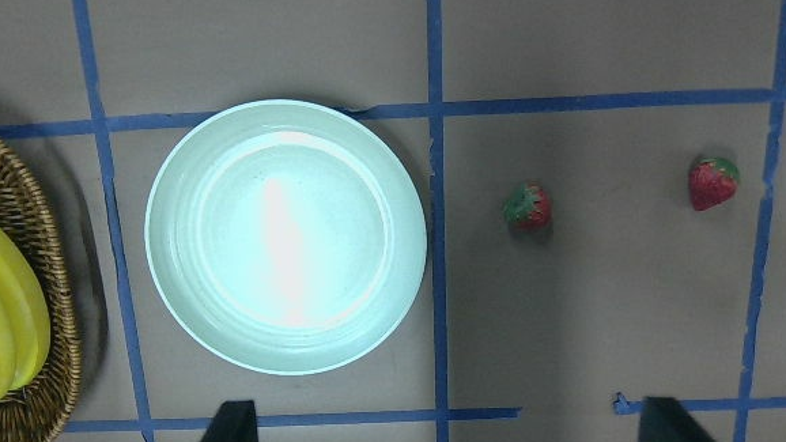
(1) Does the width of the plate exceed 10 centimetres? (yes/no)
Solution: yes
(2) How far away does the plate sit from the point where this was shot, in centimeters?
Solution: 46.2 centimetres
